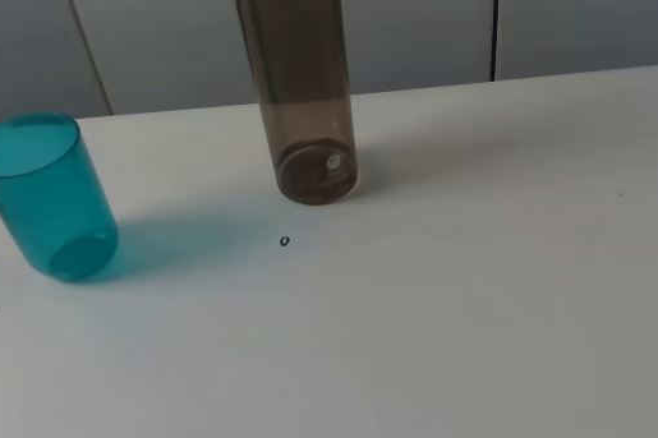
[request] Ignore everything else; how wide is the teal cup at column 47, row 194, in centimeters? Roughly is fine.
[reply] 5 centimeters.
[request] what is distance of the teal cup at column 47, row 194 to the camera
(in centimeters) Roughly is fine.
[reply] 40 centimeters.
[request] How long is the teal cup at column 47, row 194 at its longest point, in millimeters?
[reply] 92 millimeters.
